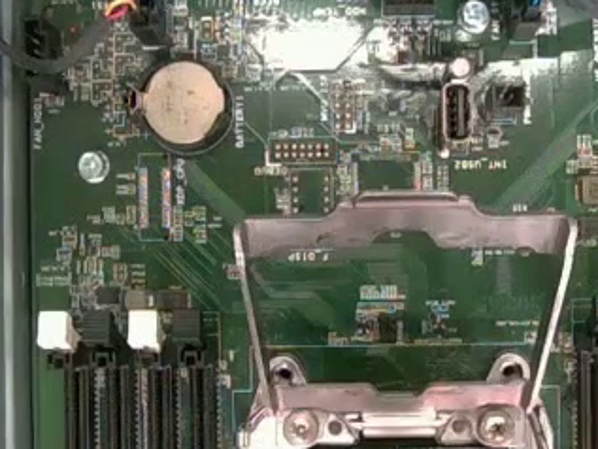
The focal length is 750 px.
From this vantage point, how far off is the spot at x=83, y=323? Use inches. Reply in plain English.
The spot at x=83, y=323 is at a depth of 6.8 inches.
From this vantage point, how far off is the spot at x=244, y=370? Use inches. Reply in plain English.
The spot at x=244, y=370 is at a depth of 7.2 inches.
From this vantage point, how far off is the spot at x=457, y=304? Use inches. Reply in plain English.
The spot at x=457, y=304 is at a depth of 7.1 inches.
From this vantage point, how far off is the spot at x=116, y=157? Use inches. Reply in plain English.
The spot at x=116, y=157 is at a depth of 7.6 inches.
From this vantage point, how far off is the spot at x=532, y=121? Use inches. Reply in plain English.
The spot at x=532, y=121 is at a depth of 7.2 inches.
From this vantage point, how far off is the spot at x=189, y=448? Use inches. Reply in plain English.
The spot at x=189, y=448 is at a depth of 7.1 inches.
